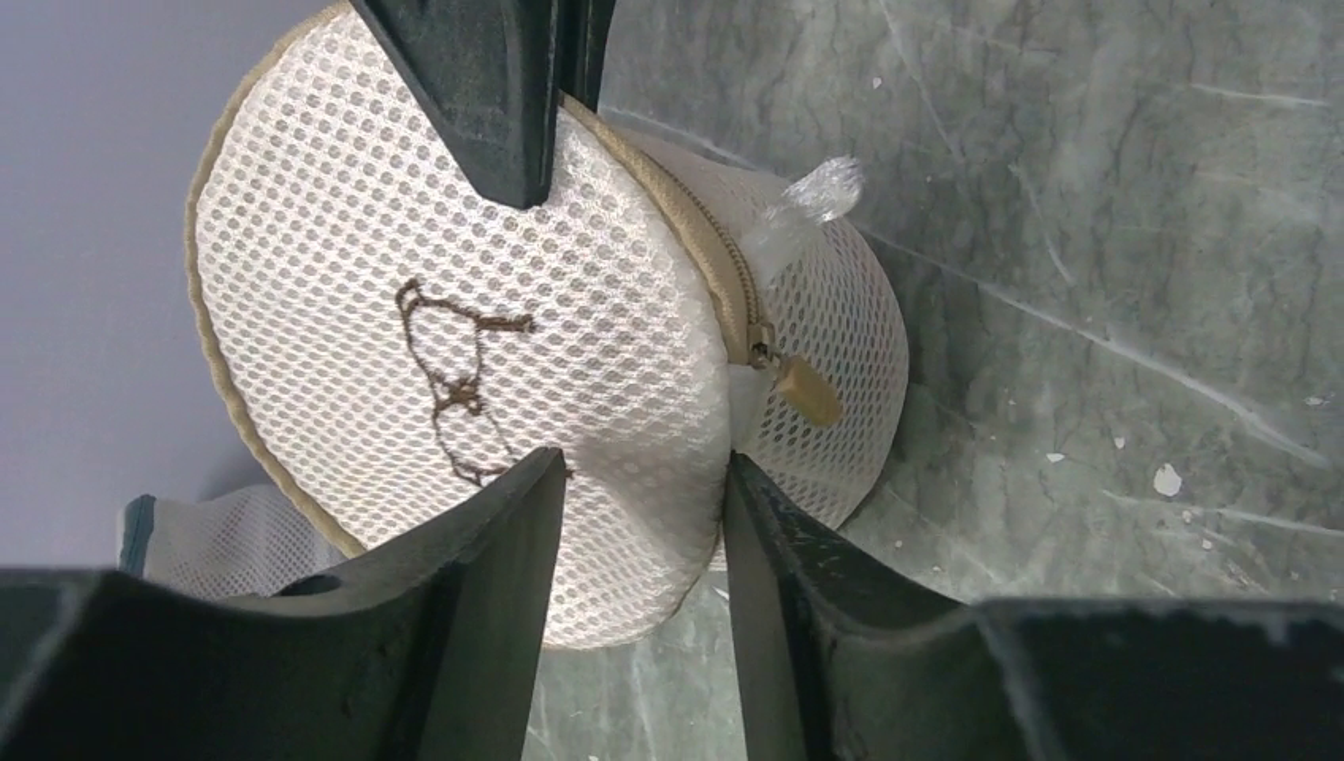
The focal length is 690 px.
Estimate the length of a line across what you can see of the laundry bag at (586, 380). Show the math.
Physical size ≈ 21.2 cm
Endpoints: (187, 223), (866, 491)
Size in pixels = √((866 − 187)² + (491 − 223)²) = 730 px
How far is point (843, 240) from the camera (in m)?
0.221
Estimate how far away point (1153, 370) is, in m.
0.195
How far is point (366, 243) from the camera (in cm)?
15.0
